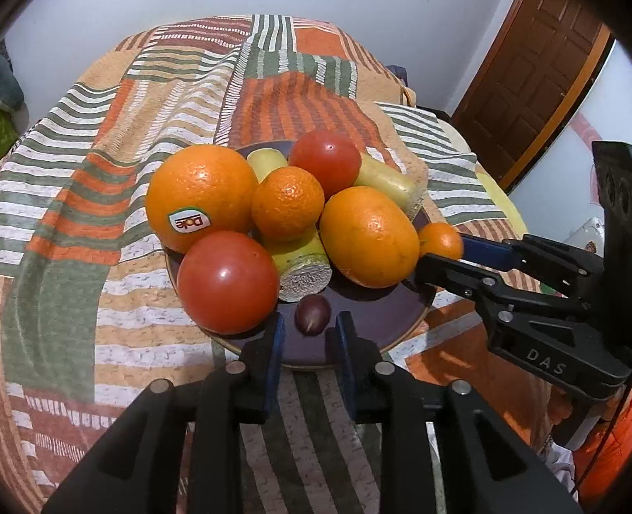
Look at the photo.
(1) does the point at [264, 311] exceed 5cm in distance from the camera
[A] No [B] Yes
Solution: [B]
